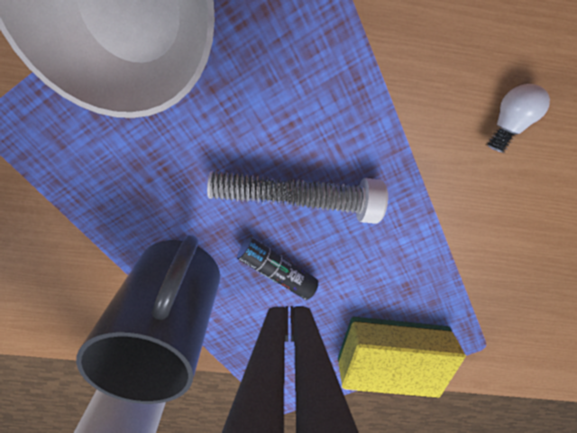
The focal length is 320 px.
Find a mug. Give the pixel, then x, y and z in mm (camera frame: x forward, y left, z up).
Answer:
(137, 317), at (191, 90, -60)

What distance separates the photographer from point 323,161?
22.8cm

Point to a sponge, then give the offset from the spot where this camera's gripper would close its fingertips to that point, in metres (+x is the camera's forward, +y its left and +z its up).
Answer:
(398, 356), offset (0.147, -0.097, -0.085)

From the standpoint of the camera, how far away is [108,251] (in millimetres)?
267

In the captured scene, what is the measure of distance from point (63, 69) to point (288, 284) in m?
0.202

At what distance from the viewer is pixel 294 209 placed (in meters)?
0.248

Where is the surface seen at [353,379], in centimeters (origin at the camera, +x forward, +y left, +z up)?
(29.9, -6.1, -15.2)

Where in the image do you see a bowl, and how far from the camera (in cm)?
(113, 50), 18.9 cm

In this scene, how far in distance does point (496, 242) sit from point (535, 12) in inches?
6.41

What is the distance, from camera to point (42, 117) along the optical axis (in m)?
0.213

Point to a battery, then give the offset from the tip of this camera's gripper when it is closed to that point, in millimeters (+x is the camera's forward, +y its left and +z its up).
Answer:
(278, 268), offset (116, 9, -2)

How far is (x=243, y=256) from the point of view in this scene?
24.4 cm

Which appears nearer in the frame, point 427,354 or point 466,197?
point 466,197

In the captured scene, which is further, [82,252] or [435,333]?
[435,333]

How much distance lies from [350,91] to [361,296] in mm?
179

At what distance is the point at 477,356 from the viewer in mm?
337

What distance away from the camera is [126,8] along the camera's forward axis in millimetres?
179

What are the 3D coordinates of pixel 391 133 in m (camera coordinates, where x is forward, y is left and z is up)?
(0.218, -0.071, 0.057)

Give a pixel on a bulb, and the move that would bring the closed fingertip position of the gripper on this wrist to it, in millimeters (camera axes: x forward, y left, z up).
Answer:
[518, 114], offset (56, -138, 101)

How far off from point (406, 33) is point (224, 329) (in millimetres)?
286

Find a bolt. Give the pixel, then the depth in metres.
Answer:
(305,194), 0.217 metres

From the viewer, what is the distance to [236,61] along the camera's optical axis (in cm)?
19.6
